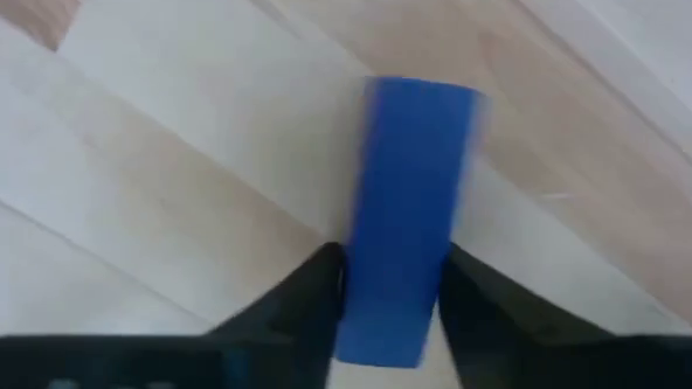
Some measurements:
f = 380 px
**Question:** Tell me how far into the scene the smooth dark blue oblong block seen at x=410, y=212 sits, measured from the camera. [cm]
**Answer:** 8.9cm

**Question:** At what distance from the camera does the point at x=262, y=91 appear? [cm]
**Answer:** 9.5cm

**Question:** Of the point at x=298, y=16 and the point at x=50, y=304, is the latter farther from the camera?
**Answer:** yes

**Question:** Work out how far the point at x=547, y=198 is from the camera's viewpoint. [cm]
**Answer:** 10.1cm

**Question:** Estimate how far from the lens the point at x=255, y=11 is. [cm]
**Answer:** 9.0cm

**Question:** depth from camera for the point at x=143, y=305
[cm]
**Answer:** 11.3cm

